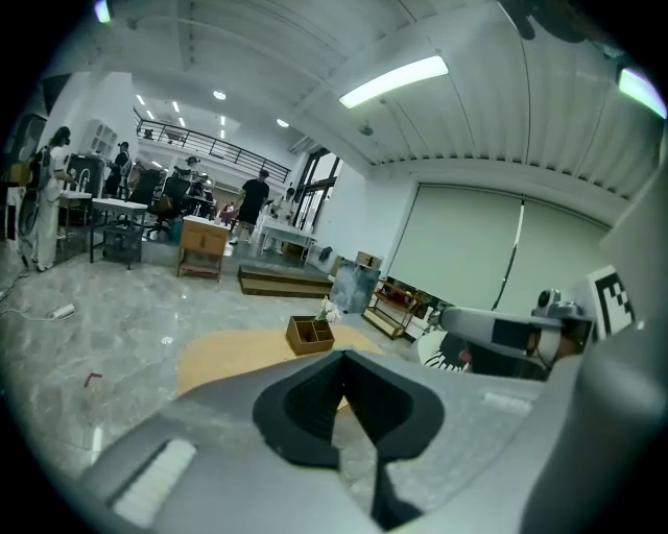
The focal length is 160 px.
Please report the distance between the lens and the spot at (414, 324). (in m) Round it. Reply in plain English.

Depth: 2.0 metres.

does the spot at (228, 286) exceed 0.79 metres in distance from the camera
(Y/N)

Y

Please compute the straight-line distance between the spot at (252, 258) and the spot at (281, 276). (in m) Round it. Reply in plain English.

approx 0.6 metres

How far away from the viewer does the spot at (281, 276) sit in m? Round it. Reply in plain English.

Approximately 2.4 metres.

